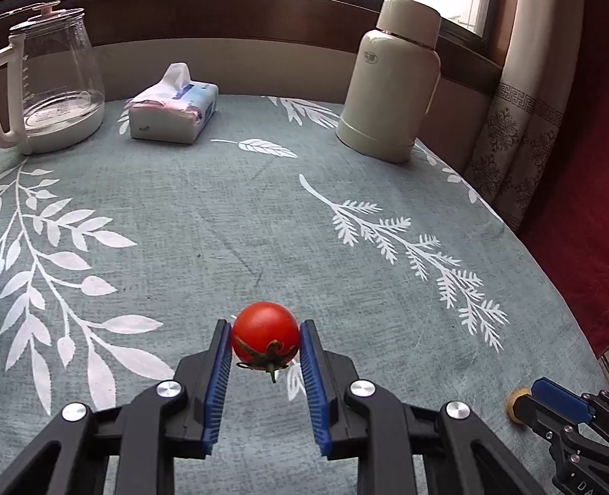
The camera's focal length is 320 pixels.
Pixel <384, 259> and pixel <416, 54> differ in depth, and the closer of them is pixel <384, 259>.
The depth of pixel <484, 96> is 0.805m.
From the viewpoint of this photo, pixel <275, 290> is 0.232m away.
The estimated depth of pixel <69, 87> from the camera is 0.292m.
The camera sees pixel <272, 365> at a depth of 0.111m.
